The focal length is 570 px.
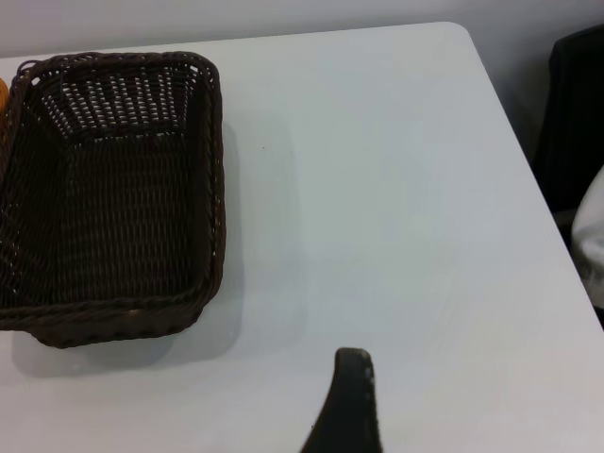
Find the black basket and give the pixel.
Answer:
[113,189]

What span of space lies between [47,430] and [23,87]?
33.1 centimetres

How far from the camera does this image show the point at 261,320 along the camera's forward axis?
514mm

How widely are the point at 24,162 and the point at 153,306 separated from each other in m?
0.225

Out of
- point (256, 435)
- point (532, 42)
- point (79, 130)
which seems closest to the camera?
point (256, 435)

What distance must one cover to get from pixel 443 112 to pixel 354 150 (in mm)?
117

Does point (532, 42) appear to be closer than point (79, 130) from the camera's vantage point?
No

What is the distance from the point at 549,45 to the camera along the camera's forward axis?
0.871 metres

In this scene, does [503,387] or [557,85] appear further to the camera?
[557,85]

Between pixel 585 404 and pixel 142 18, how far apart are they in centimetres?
66.5

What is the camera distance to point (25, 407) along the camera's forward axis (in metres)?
0.477

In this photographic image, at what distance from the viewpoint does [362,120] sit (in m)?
0.651

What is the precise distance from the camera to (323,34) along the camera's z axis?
2.442 ft

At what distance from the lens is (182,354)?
1.635 feet

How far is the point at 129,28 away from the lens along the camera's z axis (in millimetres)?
762

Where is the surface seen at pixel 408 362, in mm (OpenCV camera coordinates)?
(94, 112, 488)

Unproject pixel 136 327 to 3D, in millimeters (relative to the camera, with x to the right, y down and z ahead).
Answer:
(-131, 78, 470)

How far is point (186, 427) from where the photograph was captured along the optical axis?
0.463m
